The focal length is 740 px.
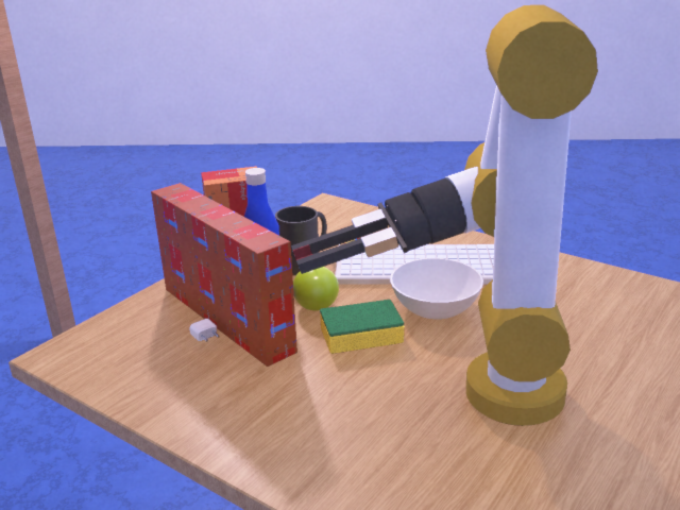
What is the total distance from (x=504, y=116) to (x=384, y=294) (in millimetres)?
497

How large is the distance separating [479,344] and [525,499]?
0.309 metres

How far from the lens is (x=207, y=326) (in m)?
1.127

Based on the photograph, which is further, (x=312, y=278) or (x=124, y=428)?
(x=312, y=278)

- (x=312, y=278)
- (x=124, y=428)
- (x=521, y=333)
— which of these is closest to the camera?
(x=521, y=333)

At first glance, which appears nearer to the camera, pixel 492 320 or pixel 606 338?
pixel 492 320

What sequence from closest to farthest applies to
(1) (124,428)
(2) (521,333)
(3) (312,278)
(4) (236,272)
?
(2) (521,333) → (1) (124,428) → (4) (236,272) → (3) (312,278)

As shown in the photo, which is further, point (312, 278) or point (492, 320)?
point (312, 278)

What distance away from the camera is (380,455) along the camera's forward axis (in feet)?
2.937

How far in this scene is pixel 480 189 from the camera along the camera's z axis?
886mm

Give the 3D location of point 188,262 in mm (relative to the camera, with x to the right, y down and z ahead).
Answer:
(-239, 13, 1163)

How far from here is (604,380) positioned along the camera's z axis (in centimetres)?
101.4

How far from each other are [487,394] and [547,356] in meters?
0.096

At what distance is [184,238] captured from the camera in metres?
1.147

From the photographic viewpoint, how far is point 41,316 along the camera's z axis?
2.727 metres

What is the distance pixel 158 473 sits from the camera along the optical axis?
1.981m

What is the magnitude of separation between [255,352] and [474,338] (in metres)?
0.329

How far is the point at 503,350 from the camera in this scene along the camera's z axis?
895 millimetres

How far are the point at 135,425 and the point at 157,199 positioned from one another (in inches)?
15.05

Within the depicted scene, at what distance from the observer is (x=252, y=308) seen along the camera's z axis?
41.02 inches

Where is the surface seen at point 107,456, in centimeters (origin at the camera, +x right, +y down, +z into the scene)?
(-64.4, 55.8, 204.6)

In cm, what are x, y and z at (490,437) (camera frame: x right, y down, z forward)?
(18.7, 22.7, 91.9)

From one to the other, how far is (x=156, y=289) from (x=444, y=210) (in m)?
0.597
